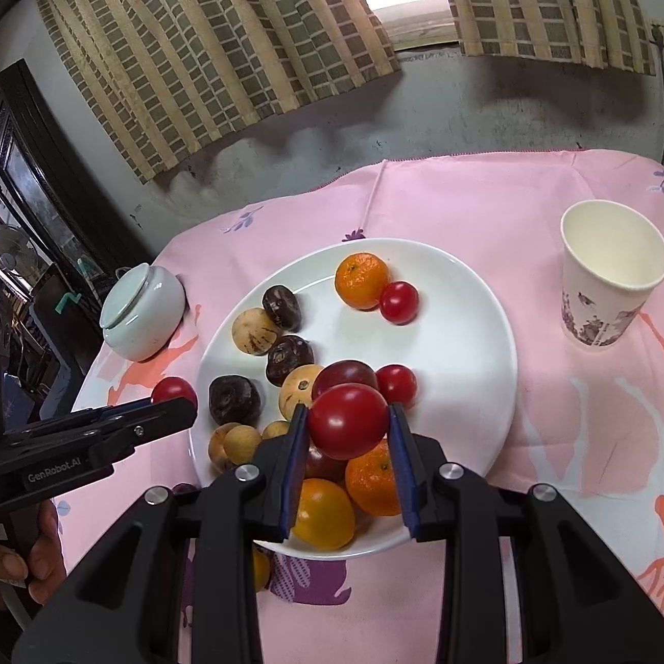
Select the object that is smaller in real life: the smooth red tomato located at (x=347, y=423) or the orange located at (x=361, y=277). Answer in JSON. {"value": "smooth red tomato"}
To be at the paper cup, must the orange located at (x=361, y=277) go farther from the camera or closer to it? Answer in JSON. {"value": "closer"}
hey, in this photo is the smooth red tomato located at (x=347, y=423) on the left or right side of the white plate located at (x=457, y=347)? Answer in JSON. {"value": "left"}
